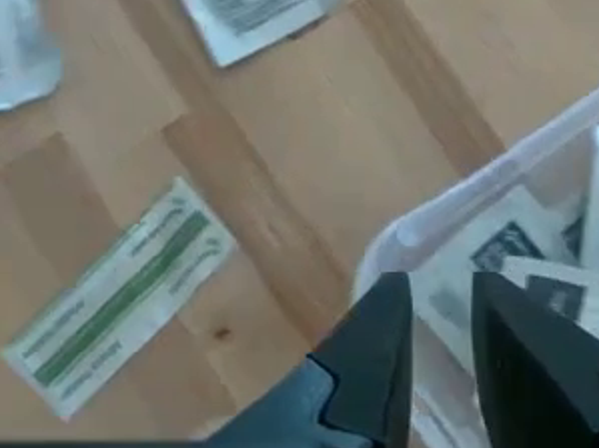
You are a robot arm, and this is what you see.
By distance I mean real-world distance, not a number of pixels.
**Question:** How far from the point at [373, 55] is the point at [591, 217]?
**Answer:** 4 inches.

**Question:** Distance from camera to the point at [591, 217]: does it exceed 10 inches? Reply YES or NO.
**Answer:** NO.

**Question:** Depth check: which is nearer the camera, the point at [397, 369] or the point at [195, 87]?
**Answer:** The point at [397, 369].

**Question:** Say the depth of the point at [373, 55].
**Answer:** 9 inches.

